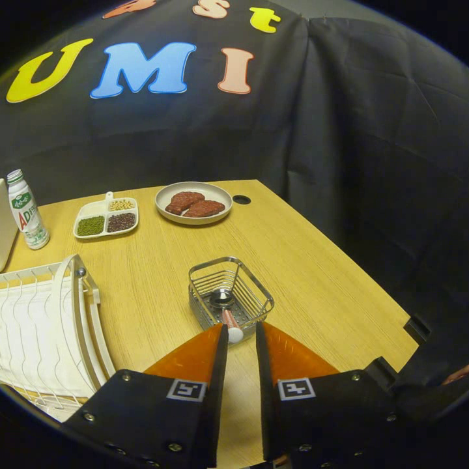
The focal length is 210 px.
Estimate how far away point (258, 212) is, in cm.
59.9
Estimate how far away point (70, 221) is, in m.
0.40
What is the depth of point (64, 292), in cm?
24.3
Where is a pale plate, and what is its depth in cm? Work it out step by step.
Location: (214, 193)
Edge pixels: (155, 203), (232, 203)
Span in the image = 232 - 155 = 77 px
Real span: about 20.5 cm
Depth = focal length * real span / span in the image = 210 * 20.5 / 77 = 55.9 cm
